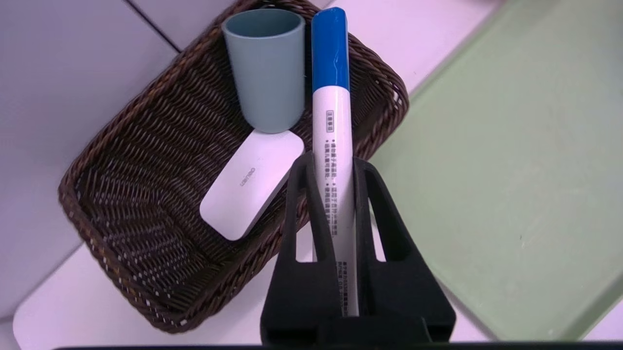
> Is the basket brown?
Yes, the basket is brown.
> Measure the point near x=250, y=185 to the spot at x=30, y=168, straight line. I need it in centimeters.
20
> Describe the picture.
A black gripper holds a white marker with a blue cap above a brown woven basket containing a blue-grey cup and a white computer mouse, with a pale green tray to the right.
> What is the distance between the camera and the spot at x=488, y=133? I need it in centimeters.
34
> What's the distance to the point near x=250, y=185 from the camera position? I need it in centimeters.
33
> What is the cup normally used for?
It is normally used for holding drinks.
> In this photo, does the spot at x=464, y=197 lie less than 20 cm from the point the shot was taken from?
Nope
